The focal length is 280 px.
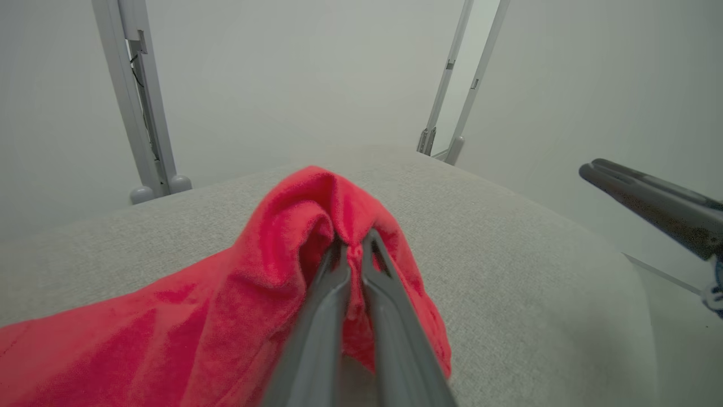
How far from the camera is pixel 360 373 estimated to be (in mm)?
176

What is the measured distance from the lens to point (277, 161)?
0.731 m

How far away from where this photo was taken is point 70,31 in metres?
0.349

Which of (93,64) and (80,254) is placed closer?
(80,254)

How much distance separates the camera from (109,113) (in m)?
0.429

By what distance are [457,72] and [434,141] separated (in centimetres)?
27.0

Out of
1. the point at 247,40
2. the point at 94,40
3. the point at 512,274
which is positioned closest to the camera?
the point at 512,274

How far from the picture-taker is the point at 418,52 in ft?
2.972

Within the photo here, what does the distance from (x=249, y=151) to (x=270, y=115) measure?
0.101 meters

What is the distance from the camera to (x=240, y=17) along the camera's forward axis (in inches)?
19.76

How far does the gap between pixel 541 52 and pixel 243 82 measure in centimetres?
77.2

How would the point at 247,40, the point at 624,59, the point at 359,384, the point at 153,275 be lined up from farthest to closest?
the point at 624,59, the point at 247,40, the point at 153,275, the point at 359,384

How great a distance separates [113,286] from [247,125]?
0.504 meters

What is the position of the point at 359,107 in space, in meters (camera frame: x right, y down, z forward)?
(-0.011, -0.337, 0.843)

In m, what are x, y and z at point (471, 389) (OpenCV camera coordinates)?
(0.078, 0.124, 0.195)

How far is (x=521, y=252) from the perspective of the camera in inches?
13.83

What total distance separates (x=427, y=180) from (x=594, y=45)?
0.595 m

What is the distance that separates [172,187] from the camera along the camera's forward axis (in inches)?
22.28

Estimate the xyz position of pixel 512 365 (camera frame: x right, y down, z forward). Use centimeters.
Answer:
(12.0, 11.9, 21.7)

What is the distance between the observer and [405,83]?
939mm

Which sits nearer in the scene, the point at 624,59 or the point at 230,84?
the point at 230,84

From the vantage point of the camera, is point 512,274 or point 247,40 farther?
point 247,40

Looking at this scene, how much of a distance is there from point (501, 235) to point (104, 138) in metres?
0.645
